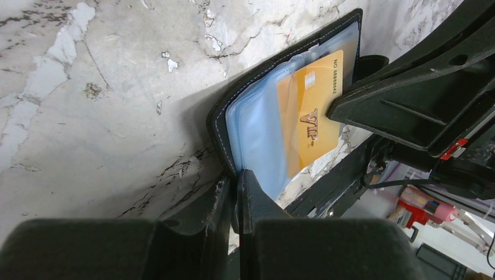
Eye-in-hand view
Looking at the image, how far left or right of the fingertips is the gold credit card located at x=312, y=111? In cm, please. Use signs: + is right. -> 5.1
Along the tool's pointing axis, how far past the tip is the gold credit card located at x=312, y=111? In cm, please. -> 4.7
